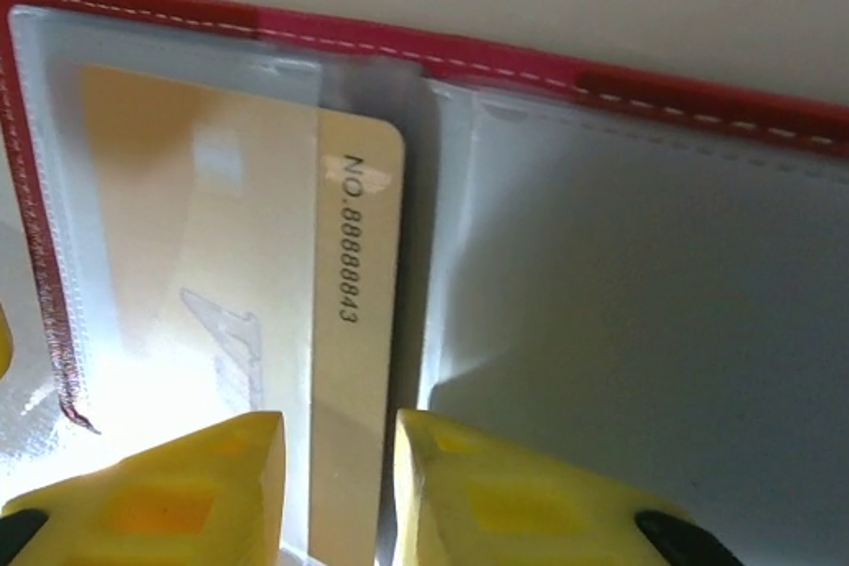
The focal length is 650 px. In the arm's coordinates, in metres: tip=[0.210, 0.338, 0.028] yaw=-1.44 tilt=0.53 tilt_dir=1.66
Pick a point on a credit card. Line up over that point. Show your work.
Credit card: pixel (360, 363)
Spot straight below the gripper: (365, 412)
Gap right in the picture ≈ -0.002 m
Gap up in the picture ≈ 0.008 m
Picture right, in the arm's axes = (cos(yaw), sin(yaw)) = (cos(-1.44), sin(-1.44)) = (0.130, -0.991)
Picture up, in the arm's axes = (-sin(yaw), cos(yaw)) = (0.991, 0.130)
Move = gap right × picture right + gap up × picture up = -0.002 × (0.130, -0.991) + 0.008 × (0.991, 0.130) = (0.008, 0.003) m
Target = tip + move = (0.210, 0.338) + (0.008, 0.003) = (0.218, 0.341) m
Length of the move = √(0.008² + 0.003²) = 0.009 m
Lined up before moving (within 0.02 m)? 0.009 < 0.02, so yes
